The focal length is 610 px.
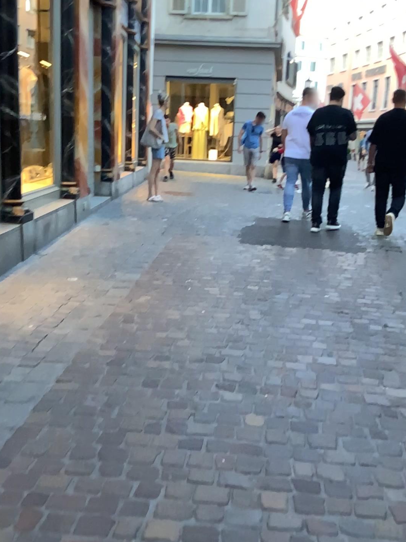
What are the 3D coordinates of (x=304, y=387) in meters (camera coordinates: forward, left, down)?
(2.99, -0.50, 0.58)

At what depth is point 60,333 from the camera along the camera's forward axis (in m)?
3.67

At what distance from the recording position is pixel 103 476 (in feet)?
7.13

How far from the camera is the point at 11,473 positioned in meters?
2.19

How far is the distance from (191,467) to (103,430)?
0.47 m

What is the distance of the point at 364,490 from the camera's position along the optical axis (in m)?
2.14

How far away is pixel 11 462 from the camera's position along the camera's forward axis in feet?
7.43

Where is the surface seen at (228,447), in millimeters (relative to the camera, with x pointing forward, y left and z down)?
(2394, -100, 702)

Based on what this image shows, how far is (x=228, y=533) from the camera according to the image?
1876 millimetres

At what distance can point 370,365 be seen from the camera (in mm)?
3321

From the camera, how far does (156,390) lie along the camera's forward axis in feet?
9.54

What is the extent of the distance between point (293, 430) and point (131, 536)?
941 mm

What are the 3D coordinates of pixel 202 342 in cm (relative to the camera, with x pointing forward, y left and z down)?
(358, 0, 42)

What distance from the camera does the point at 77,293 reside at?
179 inches
